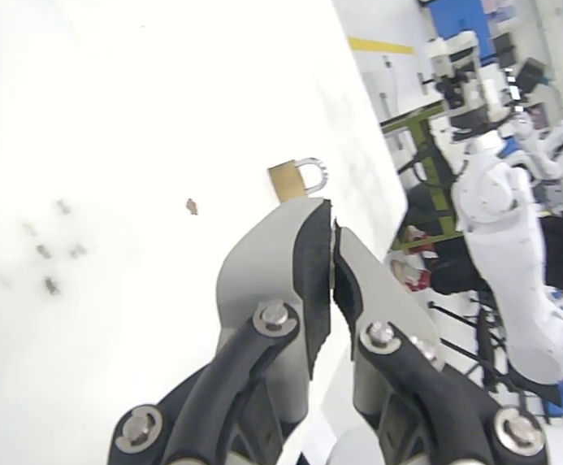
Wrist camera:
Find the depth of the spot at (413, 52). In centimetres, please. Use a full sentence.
The spot at (413, 52) appears at a camera distance of 449.1 cm.

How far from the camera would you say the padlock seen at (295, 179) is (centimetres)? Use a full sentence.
Measured from the camera, the padlock seen at (295, 179) is 41.2 cm away.

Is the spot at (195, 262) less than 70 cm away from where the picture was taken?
yes

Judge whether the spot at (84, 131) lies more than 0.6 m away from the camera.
no

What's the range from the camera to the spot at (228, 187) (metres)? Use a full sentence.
Measured from the camera, the spot at (228, 187) is 0.368 m away.

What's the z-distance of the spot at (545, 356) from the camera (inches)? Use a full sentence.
Looking through the camera, the spot at (545, 356) is about 22.8 in away.

